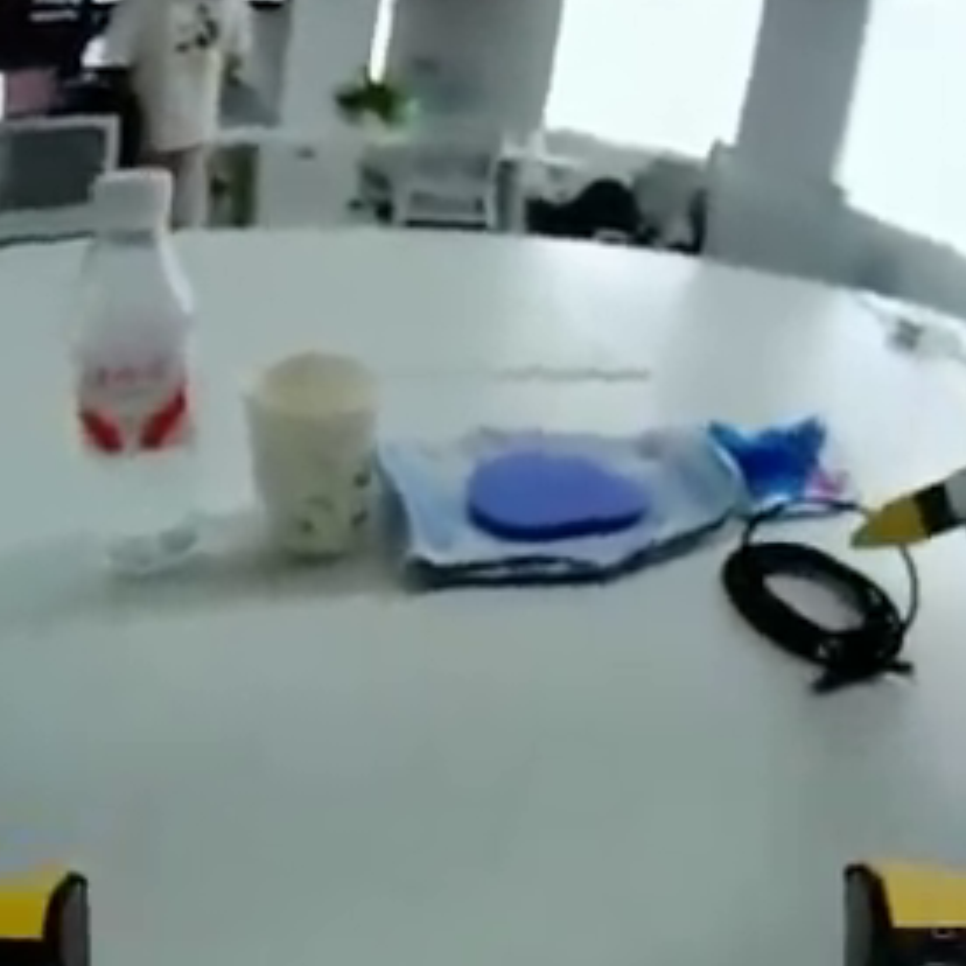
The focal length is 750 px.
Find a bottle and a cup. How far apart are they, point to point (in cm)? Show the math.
Bottle: at (134, 400), depth ≈ 27.5 cm
Cup: at (327, 516), depth ≈ 33.9 cm
Gap across the image ≈ 8.3 cm
Depth gap = 33.9 - 27.5 = 6.4 cm
Straight-line distance = √(gap across the image² + depth gap²) = √(8.3² + 6.4²) = 10.5 cm
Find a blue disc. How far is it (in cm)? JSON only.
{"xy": [523, 491], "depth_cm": 40.5}
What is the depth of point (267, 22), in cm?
441.7
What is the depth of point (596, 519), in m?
0.396
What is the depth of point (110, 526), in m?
0.318
